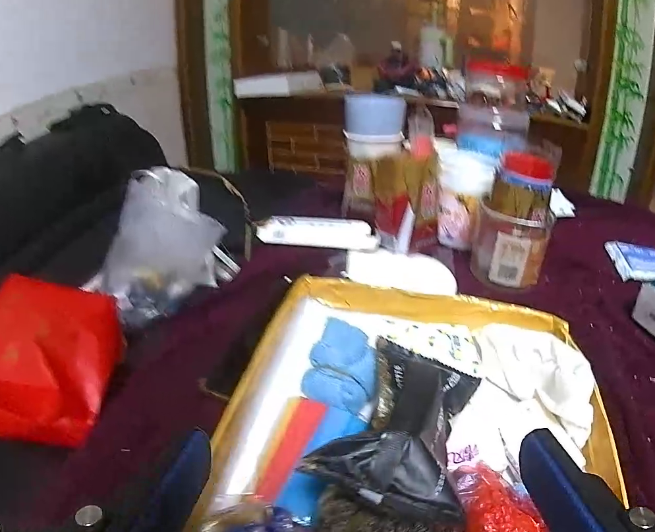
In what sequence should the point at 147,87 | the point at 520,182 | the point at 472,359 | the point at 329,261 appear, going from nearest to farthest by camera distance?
the point at 472,359, the point at 520,182, the point at 329,261, the point at 147,87

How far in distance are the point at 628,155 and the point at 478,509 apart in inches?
59.36

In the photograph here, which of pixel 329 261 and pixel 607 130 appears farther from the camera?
pixel 607 130

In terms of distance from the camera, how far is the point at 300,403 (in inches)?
9.51

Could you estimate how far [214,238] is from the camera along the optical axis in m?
0.934

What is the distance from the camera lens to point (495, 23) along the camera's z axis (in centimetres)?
112.8

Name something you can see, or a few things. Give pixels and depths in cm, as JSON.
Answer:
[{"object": "black plastic bag", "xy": [398, 471], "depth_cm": 15.0}, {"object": "gold-rimmed tray", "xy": [424, 300], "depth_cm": 31.2}]

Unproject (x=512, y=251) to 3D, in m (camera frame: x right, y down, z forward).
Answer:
(0.185, -0.018, 0.377)

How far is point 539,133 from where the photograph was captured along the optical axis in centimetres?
110.8

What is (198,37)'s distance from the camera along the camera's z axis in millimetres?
1384

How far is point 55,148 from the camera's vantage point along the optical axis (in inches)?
38.01

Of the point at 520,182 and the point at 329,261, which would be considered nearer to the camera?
the point at 520,182

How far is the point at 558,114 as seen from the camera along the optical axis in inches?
42.68

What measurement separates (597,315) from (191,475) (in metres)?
0.413

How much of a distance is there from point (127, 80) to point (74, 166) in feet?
1.802

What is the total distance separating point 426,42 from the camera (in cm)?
124.5

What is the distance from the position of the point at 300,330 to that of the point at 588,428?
221 mm

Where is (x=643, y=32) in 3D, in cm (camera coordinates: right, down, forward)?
(103.6, -86.2, 89.5)
